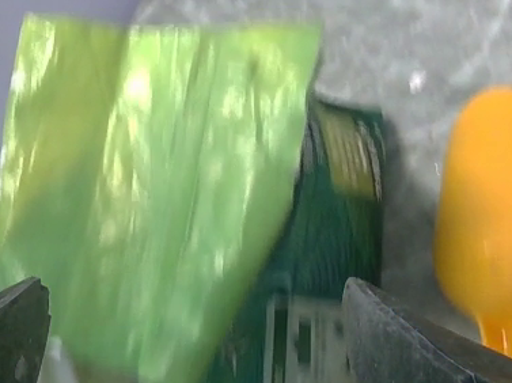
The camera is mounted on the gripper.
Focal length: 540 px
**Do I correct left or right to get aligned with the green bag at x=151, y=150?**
Left.

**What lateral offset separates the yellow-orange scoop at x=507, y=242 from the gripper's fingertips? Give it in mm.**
127mm to the right to line up with the yellow-orange scoop at x=507, y=242.

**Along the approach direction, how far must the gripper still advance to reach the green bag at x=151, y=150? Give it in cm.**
6.1cm more.

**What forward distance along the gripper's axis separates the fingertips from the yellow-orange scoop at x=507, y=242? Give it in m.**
Close to 0.056m.

